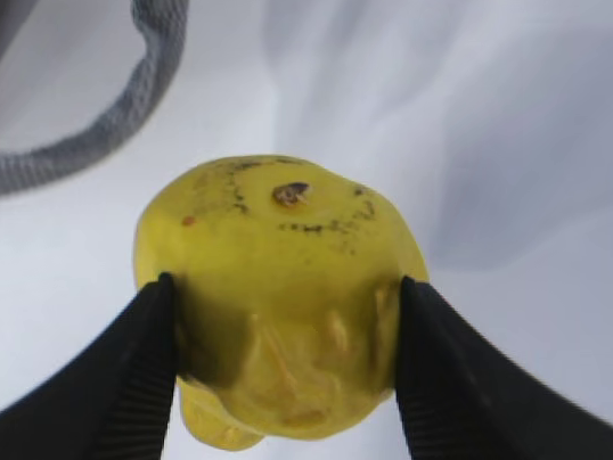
The estimated depth of the pear at (283, 290) from the camera is 10.6 cm.
The point at (547, 43) sits 23.0 cm from the camera.
From the viewpoint of this photo, the point at (228, 204) is 11.8 cm away.
From the lens, the point at (609, 430) is about 7.1 cm away.
The depth of the point at (240, 325) is 10.5 cm.
The point at (228, 204) and the pear at (283, 290) are 2.4 cm apart.
Between the point at (521, 161) and the point at (375, 371), the nearer to the camera turns out to be the point at (375, 371).
